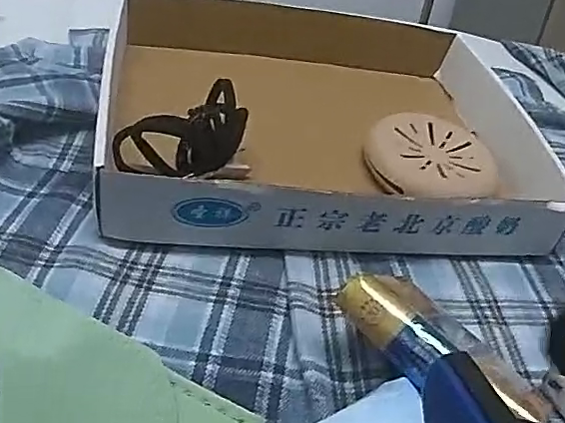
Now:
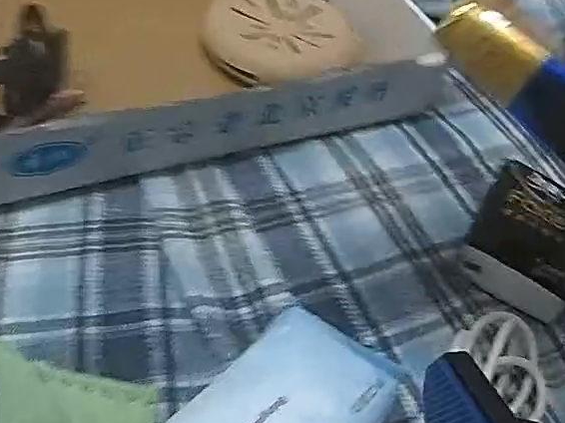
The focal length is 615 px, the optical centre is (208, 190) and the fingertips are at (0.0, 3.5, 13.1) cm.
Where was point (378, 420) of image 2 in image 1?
out of view
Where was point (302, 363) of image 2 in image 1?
out of view
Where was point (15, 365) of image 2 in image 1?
[147, 364]
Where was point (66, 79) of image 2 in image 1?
[235, 153]
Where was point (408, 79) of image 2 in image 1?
[538, 220]
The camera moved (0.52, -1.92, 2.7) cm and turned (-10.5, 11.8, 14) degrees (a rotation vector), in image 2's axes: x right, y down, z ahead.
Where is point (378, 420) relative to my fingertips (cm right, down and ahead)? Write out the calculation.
In image 1: out of view, so can't triangulate
Estimated depth ≈ 16.3 cm
Right of the camera ≈ 4.9 cm
Down from the camera ≈ 6.6 cm
Offset = (right, down, depth) - fingertips = (4.9, 6.6, 16.3) - (0.0, 3.5, 13.1) = (4.9, 3.1, 3.2) cm
Between the fingers? no
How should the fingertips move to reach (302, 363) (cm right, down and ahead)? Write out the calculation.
In image 1: out of view, so can't triangulate
Estimated depth ≈ 16.8 cm
Right of the camera ≈ 2.7 cm
Down from the camera ≈ 4.9 cm
Offset = (right, down, depth) - fingertips = (2.7, 4.9, 16.8) - (0.0, 3.5, 13.1) = (2.7, 1.4, 3.7) cm
Between the fingers? no
